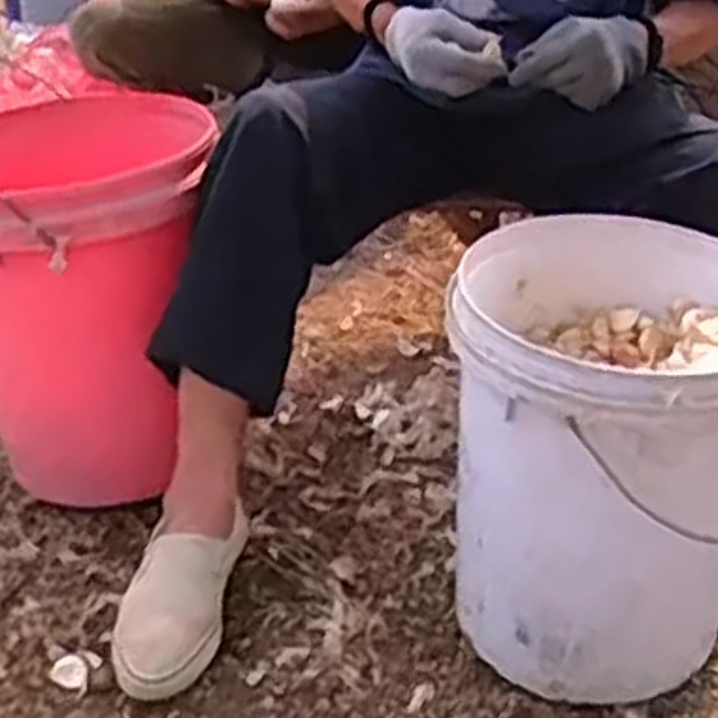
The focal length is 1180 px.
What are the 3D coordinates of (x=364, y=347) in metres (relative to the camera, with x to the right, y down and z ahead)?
(0.010, -0.017, 1.683)

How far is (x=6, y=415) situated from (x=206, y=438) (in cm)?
23.0

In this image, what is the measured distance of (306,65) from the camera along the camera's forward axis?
2.021 meters

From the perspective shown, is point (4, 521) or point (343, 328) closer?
point (4, 521)

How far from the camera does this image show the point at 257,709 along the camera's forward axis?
1.113 m

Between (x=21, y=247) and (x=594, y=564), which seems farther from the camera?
(x=21, y=247)

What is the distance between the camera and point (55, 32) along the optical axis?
90.11 inches

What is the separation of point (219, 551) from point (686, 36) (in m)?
0.876

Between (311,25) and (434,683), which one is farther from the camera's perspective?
(311,25)

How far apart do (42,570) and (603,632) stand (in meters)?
0.587

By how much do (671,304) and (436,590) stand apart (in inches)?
15.12

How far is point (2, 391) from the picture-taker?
1309 millimetres

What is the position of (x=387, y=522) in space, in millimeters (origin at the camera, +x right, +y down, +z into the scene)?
(34, 182, 1350)

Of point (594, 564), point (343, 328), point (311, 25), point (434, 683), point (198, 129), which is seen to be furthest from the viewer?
point (311, 25)

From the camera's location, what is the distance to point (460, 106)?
1402 millimetres

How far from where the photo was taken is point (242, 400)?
1230mm

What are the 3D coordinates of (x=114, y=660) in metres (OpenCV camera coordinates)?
(-0.221, 0.276, 1.162)

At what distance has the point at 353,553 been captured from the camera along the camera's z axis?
4.271ft

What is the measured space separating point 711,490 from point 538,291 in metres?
0.309

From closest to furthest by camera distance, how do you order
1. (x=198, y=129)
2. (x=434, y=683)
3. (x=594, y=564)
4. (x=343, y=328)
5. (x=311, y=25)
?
(x=594, y=564)
(x=434, y=683)
(x=198, y=129)
(x=343, y=328)
(x=311, y=25)

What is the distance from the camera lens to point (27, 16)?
2619mm

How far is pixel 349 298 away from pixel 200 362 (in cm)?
60.0

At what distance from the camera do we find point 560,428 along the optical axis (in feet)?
3.095
